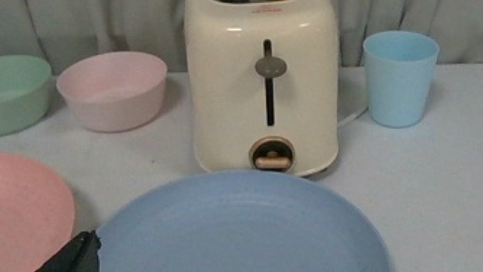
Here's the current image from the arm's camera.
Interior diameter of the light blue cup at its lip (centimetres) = 7.5 cm
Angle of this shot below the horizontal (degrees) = 33 degrees
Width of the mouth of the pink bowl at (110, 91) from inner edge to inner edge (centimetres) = 10.8 cm
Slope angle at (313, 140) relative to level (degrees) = 86 degrees
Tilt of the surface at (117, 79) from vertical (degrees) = 29 degrees
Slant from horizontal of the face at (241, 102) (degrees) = 87 degrees
